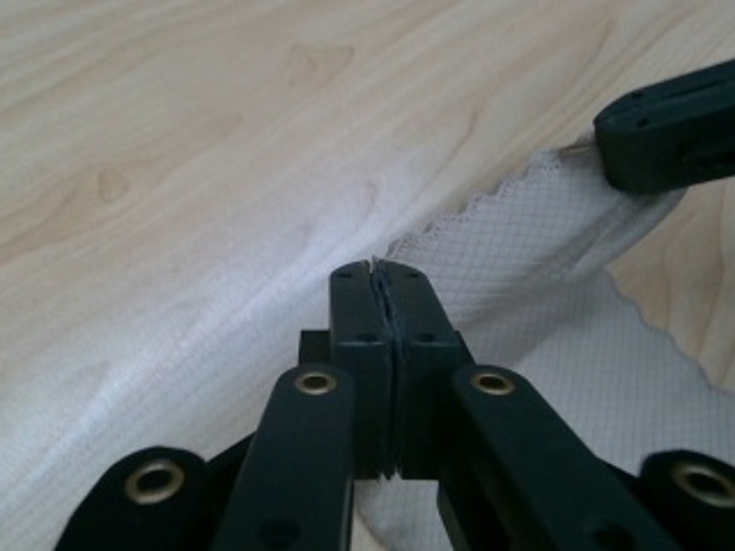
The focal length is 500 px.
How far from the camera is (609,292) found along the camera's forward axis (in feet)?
0.617

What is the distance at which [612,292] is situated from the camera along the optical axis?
0.620ft

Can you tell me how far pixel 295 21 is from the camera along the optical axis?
23.2 cm

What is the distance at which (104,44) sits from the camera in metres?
0.204

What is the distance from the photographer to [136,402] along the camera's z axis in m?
0.144

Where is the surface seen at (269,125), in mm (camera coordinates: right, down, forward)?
(-40, -62, 201)

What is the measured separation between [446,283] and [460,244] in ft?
0.034

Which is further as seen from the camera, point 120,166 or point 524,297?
point 120,166

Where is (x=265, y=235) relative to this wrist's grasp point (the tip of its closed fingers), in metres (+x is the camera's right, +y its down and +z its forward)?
(-0.037, -0.021, 0.065)

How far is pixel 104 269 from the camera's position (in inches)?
6.30

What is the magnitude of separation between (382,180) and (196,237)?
76mm

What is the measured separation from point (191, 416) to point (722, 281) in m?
0.205

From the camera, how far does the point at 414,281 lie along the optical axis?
3.77 inches

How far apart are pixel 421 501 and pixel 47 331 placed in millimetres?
124

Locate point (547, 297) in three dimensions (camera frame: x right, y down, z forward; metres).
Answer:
(0.056, 0.007, 0.161)

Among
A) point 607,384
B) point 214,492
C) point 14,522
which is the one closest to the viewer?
point 214,492

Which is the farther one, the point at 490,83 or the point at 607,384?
the point at 490,83

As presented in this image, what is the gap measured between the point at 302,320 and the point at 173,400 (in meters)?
0.048

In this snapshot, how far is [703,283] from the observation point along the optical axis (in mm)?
204

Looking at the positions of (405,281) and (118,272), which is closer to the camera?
(405,281)

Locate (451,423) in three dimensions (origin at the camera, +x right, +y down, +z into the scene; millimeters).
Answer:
(11, 20, 70)

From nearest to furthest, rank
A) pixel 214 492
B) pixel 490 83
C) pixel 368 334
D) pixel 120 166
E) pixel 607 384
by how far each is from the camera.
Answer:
pixel 214 492
pixel 368 334
pixel 607 384
pixel 120 166
pixel 490 83

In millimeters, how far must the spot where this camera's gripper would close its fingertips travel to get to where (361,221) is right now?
80

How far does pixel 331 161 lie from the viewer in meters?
0.199

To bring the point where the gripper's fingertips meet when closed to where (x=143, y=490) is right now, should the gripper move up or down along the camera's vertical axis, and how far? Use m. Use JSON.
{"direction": "down", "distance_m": 0.018}

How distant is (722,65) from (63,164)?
20.6 centimetres

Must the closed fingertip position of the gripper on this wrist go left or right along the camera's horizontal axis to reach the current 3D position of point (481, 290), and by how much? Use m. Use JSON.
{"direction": "right", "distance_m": 0.027}
